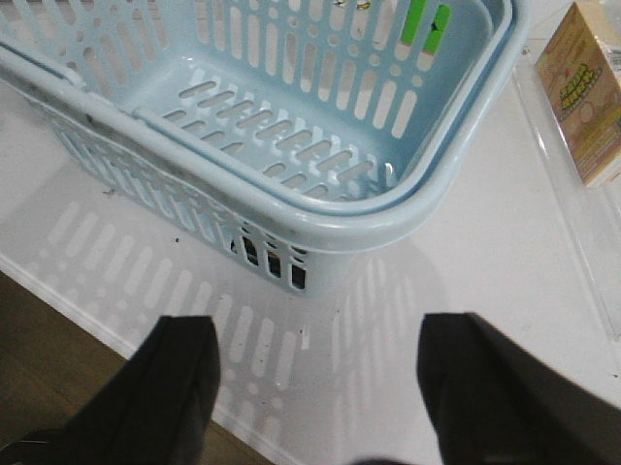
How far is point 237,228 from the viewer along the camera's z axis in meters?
0.305

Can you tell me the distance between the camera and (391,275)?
0.393 meters

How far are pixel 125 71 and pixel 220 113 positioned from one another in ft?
0.292

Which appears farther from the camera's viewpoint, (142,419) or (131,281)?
(131,281)

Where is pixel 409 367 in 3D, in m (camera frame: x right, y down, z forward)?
(0.077, 0.110, 0.360)

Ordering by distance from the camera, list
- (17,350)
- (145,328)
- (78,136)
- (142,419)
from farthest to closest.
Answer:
(17,350) → (145,328) → (78,136) → (142,419)

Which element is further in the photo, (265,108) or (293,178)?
(265,108)

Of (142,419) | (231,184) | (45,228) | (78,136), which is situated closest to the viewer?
(142,419)

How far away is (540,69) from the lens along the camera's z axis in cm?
50.1

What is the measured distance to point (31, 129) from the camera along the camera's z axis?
0.435 m

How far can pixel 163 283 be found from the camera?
0.376m

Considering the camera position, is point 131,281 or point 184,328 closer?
point 184,328

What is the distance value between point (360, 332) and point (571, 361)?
0.163 meters

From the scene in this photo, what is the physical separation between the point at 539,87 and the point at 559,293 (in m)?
0.228

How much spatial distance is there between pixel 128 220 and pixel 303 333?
0.566 ft

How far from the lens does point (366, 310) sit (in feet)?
1.240

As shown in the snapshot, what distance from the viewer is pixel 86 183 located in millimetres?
413

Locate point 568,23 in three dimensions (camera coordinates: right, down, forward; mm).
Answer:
(246, -187, 455)

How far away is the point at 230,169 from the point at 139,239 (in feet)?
0.693

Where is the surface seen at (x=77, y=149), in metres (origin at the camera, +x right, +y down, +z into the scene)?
(-0.174, -0.054, 0.365)

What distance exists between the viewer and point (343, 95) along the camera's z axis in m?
0.435

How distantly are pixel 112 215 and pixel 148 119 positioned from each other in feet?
0.681

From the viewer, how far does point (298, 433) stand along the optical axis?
332 mm
